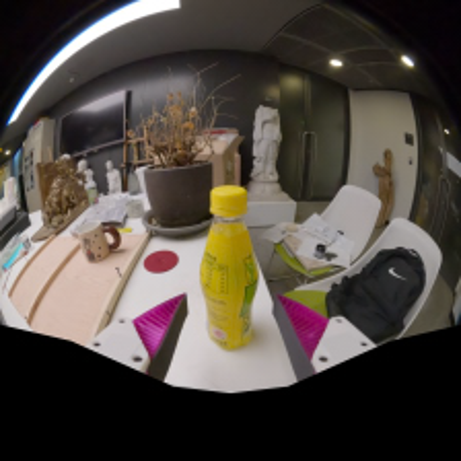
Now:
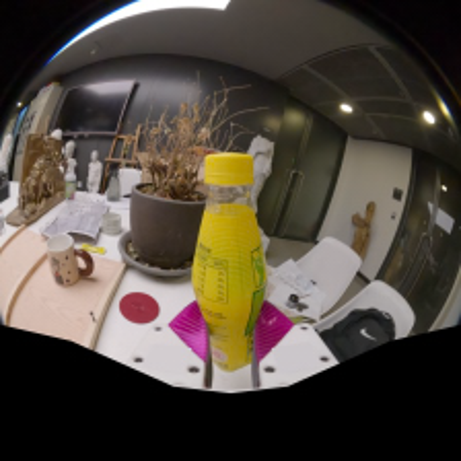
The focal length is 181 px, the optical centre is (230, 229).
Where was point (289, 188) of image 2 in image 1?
[305, 150]
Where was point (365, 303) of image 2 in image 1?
[390, 242]
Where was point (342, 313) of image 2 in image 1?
[369, 256]
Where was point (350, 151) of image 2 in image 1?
[355, 103]
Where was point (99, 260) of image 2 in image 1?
[126, 236]
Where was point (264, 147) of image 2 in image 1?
[269, 115]
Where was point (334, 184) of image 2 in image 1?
[348, 138]
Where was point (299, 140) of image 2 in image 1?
[302, 102]
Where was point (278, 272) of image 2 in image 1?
[305, 228]
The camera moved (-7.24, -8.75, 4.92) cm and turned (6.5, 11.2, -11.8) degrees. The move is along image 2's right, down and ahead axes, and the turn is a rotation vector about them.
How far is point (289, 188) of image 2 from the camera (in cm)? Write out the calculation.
Match in image 1: (305, 150)
Lens distortion: too large to triangulate
Depth by eye ~ 313.3 cm
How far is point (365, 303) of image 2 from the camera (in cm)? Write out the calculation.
Match in image 1: (390, 242)
Lens distortion: too large to triangulate
Depth by eye ~ 61.4 cm
